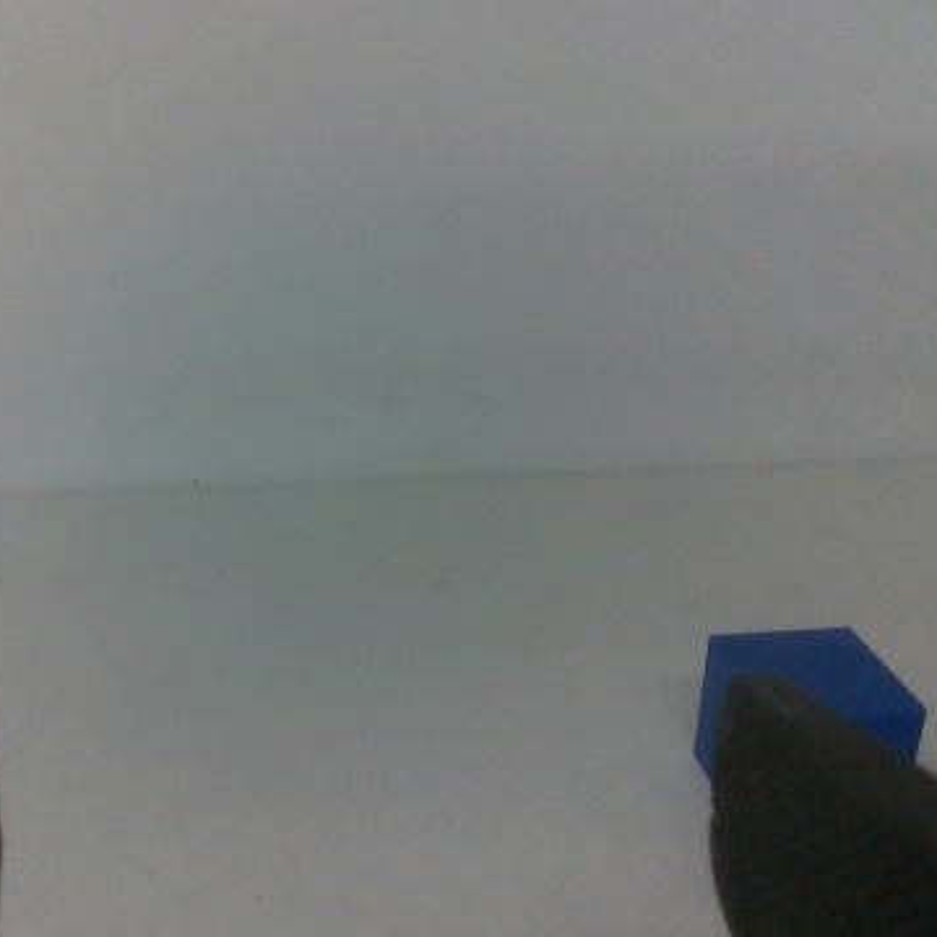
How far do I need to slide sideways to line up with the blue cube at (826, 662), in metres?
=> 0.165 metres right, approximately.
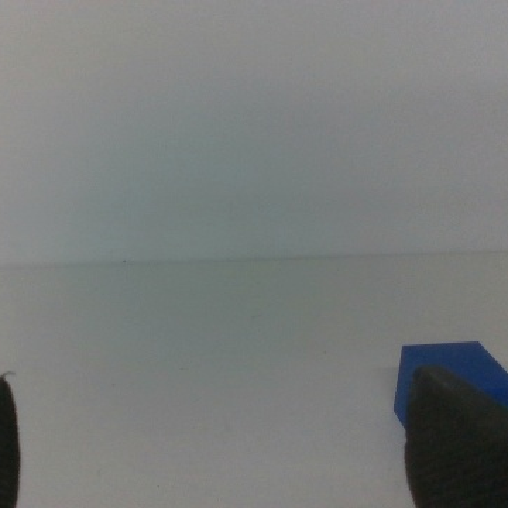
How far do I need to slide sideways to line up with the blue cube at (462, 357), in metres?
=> 0.163 metres right, approximately.
